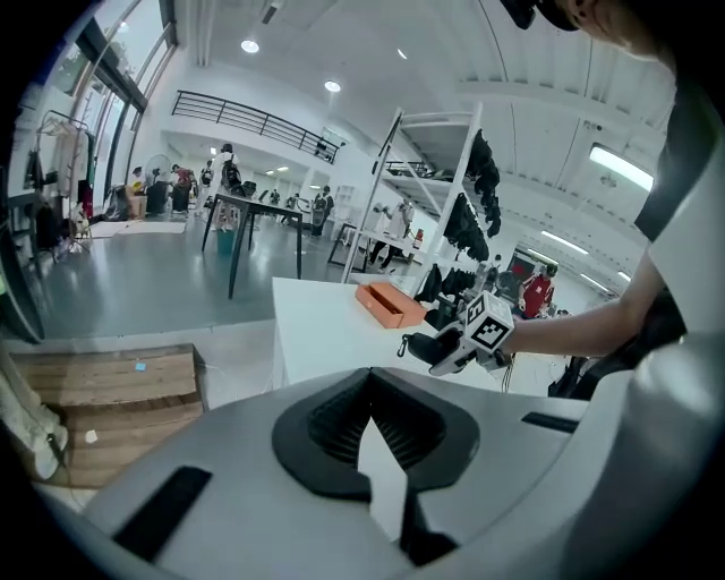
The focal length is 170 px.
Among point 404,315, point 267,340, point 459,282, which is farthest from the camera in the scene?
point 459,282

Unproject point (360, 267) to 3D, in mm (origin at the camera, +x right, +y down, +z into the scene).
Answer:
(-74, -331, 3090)

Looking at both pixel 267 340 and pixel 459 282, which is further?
pixel 459 282

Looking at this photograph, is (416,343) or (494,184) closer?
(416,343)

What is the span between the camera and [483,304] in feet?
0.908

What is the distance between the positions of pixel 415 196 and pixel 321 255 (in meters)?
2.315

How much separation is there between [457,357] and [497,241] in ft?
17.697

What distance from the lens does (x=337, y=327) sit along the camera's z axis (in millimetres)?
504

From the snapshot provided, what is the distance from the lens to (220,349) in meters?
0.818

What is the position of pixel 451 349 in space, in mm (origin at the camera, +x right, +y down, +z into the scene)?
(200, 147, 358)

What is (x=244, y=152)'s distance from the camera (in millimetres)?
3540

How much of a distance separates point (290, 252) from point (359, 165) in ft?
13.076

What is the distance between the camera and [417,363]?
1.526ft

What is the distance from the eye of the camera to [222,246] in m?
1.689

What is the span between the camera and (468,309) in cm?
32.9

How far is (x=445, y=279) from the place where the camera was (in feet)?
4.203

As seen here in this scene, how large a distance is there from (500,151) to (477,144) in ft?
7.197
